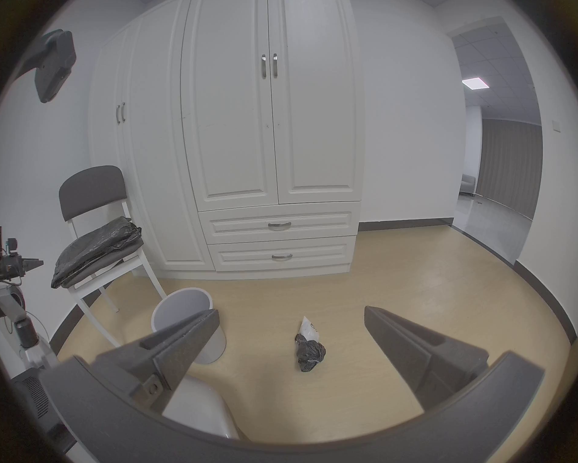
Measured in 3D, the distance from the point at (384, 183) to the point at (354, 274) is 87.9 cm.
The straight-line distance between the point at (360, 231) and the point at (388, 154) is 74.4 cm.
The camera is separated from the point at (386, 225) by 141.2 cm.
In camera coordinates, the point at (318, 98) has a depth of 51.7 cm.
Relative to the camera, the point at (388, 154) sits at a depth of 111.7 cm.
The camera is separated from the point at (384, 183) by 123.1 cm.
